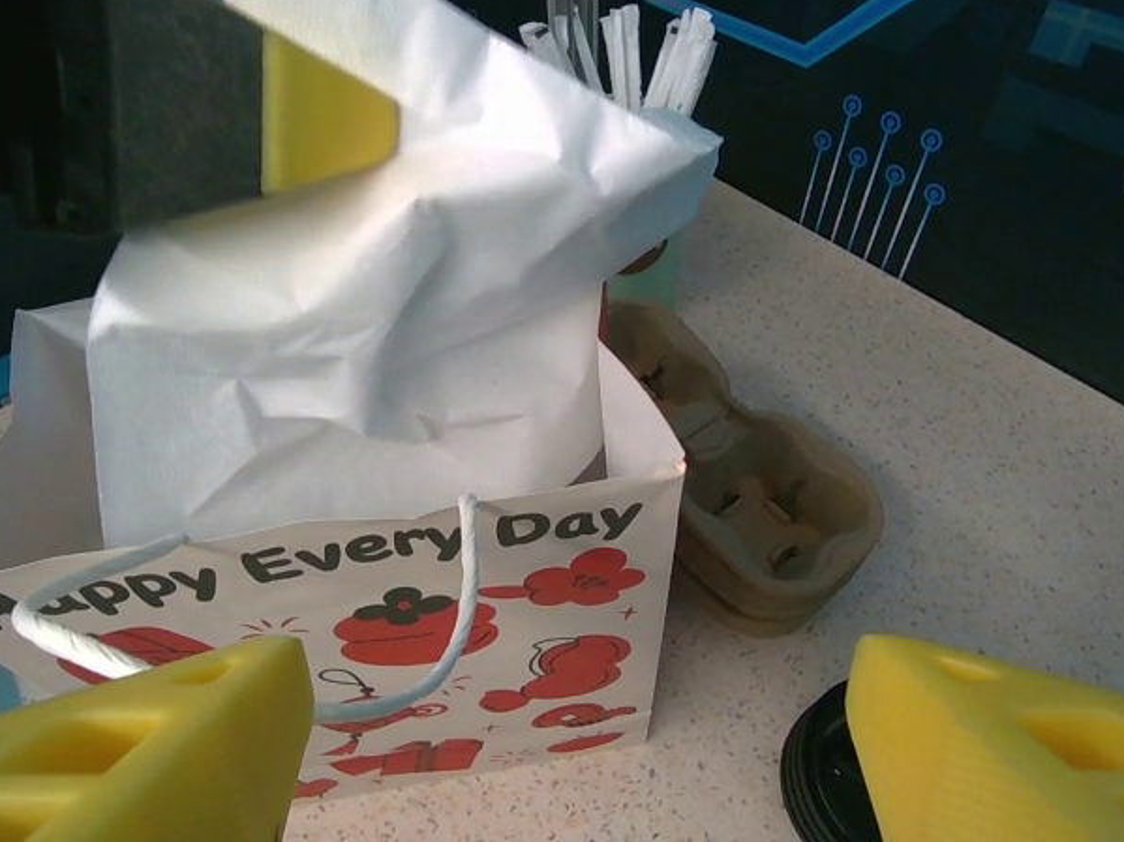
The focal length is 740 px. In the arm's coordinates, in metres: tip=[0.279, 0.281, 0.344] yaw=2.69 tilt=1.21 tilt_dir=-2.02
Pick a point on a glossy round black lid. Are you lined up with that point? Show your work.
Glossy round black lid: at (824, 794)
Going straight down, the gripper lands: below the image
Offset right in the image ≈ 0.109 m
Offset up in the image ≈ 0.055 m
Image right, in the arm's axes = (cos(yaw), sin(yaw)) = (cos(2.69), sin(2.69)) = (-0.900, 0.436)
Image up, in the arm's axes = (-sin(yaw), cos(yaw)) = (-0.436, -0.900)
Move = offset right × image right + offset up × image up = 0.109 × (-0.900, 0.436) + 0.055 × (-0.436, -0.900) = (-0.122, -0.002) m
New position = tip + move = (0.279, 0.281) + (-0.122, -0.002) = (0.157, 0.279) m
Length of the move = √((-0.122)² + (-0.002)²) = 0.122 m
Lined up (within 0.02 m)? 0.122 ≥ 0.02, so no
